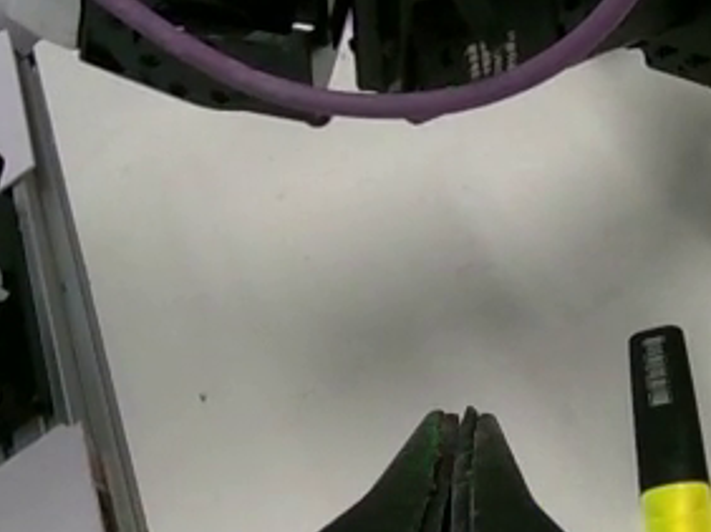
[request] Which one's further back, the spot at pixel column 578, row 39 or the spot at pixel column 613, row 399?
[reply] spot at pixel column 613, row 399
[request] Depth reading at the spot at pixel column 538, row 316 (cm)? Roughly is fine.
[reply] 45
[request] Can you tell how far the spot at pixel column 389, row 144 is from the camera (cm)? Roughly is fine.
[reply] 57
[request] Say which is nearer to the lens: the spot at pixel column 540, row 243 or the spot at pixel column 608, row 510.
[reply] spot at pixel column 608, row 510
